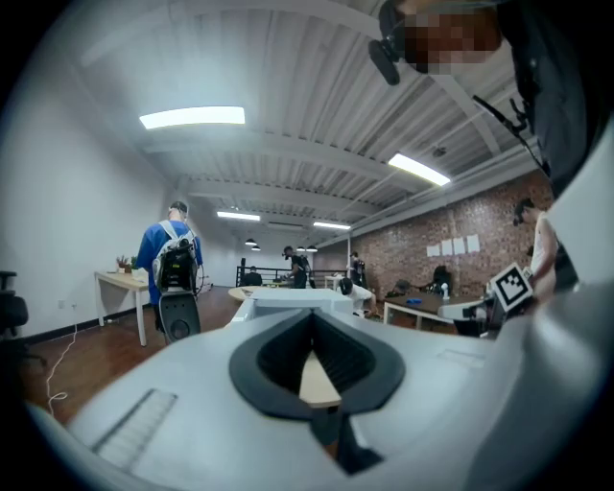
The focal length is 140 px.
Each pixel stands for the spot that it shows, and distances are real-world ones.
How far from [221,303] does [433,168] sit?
5.146 m

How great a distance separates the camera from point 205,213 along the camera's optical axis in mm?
3791

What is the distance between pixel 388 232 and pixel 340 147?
9.322 feet

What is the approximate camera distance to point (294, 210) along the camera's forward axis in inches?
184.93

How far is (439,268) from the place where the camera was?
2.175 m

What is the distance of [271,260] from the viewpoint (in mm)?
5567

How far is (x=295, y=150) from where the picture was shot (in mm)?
1816

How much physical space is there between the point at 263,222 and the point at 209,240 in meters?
1.911

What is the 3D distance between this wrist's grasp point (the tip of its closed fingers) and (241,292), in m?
1.918

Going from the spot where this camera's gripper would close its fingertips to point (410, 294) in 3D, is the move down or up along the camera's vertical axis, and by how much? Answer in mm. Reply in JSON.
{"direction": "down", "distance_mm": 666}

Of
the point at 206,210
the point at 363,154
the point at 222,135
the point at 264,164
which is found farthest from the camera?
the point at 206,210

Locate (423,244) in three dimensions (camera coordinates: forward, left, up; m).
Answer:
(2.701, -2.579, -0.091)

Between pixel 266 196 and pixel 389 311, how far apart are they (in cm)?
315.6

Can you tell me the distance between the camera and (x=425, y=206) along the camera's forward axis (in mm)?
2648

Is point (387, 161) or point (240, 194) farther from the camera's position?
point (240, 194)

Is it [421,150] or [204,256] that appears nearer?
[421,150]

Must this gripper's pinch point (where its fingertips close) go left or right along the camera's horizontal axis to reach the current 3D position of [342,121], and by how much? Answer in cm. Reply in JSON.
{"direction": "right", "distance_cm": 45.6}

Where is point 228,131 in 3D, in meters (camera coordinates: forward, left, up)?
(1.599, 1.094, 1.517)

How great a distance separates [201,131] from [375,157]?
2.727 meters

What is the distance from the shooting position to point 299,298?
23.34 inches

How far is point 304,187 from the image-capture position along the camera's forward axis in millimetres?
3270

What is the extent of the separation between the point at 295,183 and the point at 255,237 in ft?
10.535

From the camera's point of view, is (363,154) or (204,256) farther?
(204,256)

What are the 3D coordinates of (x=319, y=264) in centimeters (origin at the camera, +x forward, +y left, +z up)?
(613.3, -55.3, -104.1)

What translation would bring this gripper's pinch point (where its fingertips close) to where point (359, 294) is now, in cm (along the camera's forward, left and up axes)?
(177.4, -72.1, -71.5)

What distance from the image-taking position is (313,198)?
344.3 cm

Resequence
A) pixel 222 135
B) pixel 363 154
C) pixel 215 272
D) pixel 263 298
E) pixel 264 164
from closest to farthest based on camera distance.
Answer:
pixel 263 298, pixel 222 135, pixel 363 154, pixel 264 164, pixel 215 272
